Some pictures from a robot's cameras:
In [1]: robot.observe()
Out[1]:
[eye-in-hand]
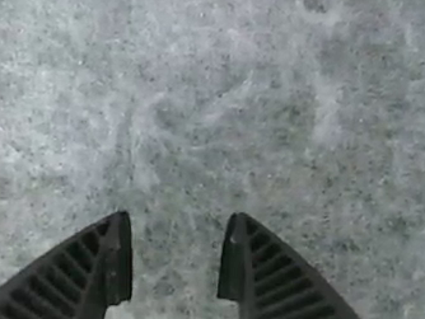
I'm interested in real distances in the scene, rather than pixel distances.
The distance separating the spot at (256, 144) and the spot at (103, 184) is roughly 4.2 centimeters.
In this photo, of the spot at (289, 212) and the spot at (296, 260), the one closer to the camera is the spot at (296, 260).
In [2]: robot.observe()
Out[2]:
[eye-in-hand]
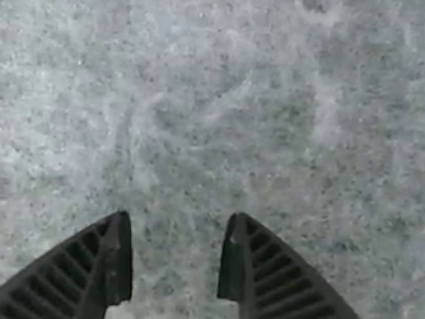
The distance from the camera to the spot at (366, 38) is 15.9 centimeters.
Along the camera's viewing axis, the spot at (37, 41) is 14.8 centimeters out.
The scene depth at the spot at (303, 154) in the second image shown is 15.6 centimeters.
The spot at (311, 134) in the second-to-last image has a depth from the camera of 15.6 centimeters.
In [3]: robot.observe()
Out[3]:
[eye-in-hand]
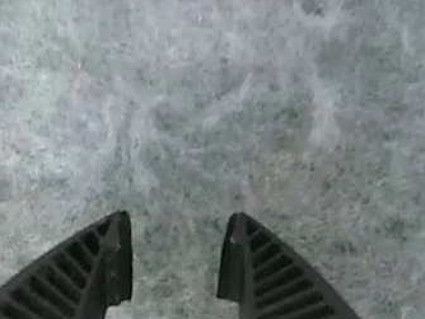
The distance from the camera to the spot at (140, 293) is 14.9 centimeters.
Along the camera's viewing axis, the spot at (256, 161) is 15.5 centimeters out.
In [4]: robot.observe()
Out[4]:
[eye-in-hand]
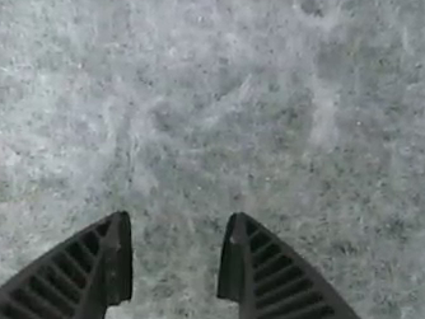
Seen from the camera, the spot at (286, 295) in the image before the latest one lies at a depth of 10.6 centimeters.
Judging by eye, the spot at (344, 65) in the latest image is 15.9 centimeters from the camera.
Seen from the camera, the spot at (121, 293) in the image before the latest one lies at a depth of 11.9 centimeters.
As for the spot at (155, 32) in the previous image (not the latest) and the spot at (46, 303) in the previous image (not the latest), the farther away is the spot at (155, 32) in the previous image (not the latest).
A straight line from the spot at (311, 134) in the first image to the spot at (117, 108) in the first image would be 5.2 centimeters long.
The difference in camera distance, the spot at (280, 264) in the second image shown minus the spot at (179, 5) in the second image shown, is -3.6 centimeters.
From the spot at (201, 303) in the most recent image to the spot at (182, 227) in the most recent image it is 2.0 centimeters.
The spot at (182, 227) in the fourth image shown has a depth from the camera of 15.1 centimeters.
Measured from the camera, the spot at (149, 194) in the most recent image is 15.1 centimeters away.
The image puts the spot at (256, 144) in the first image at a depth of 15.4 centimeters.
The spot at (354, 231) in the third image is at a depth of 15.8 centimeters.
